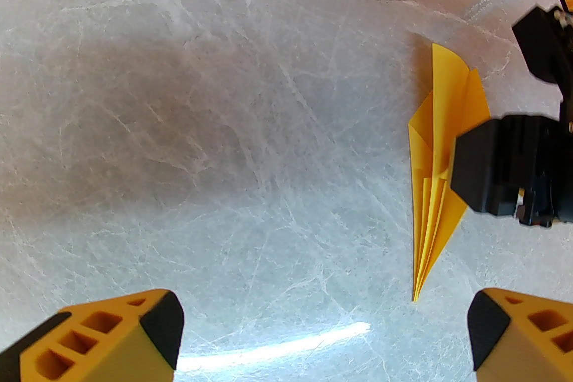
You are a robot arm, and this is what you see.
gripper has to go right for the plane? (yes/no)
Yes.
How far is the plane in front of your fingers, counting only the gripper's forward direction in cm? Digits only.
14.5
